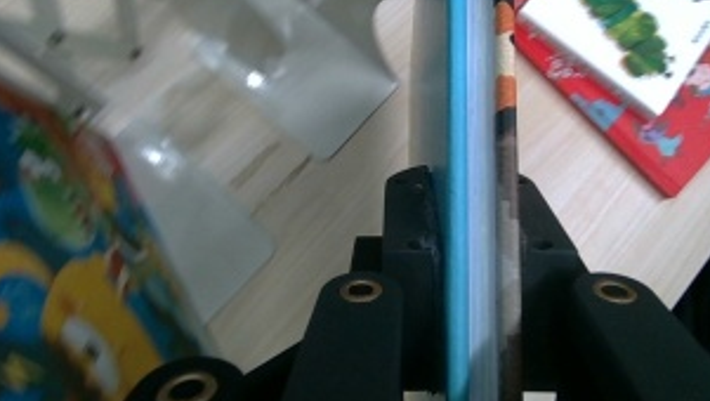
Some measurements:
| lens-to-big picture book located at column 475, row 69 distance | 7.9 centimeters |
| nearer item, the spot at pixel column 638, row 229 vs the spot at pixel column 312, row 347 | The spot at pixel column 312, row 347 |
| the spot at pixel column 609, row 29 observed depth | 36.0 centimeters |
